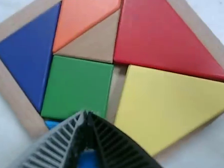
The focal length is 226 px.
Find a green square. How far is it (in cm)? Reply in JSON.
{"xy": [76, 85], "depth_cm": 13.3}
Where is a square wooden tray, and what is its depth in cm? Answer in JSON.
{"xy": [10, 85], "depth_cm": 13.5}
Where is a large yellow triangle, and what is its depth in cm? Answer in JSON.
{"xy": [170, 108], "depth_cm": 12.8}
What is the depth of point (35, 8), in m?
0.14
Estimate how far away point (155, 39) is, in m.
0.14
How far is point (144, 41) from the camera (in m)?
0.14
